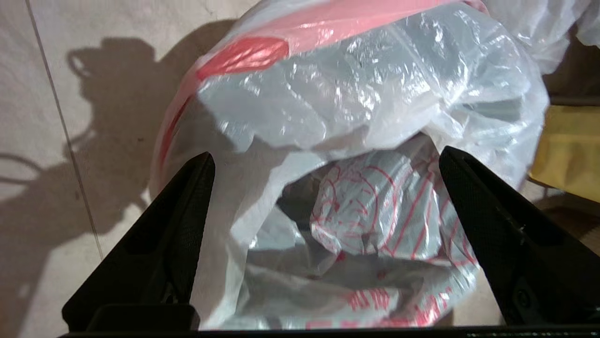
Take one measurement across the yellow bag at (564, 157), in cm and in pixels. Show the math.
Actual size ≈ 14.0 cm
Endpoints: (564, 106), (564, 190)
Size in pixels = 190 − 106 = 84 px
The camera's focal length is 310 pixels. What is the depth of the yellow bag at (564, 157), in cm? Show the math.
Distance = focal length × actual size / size in pixels = 310 × 14.0 / 84 = 51.7 cm
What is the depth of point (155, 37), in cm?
36.2
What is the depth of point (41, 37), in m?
0.325
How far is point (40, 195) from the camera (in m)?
0.359
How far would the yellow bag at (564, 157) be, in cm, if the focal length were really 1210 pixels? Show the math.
Distance = focal length × actual size / size in pixels = 1210 × 14.0 / 84 = 201.7 cm
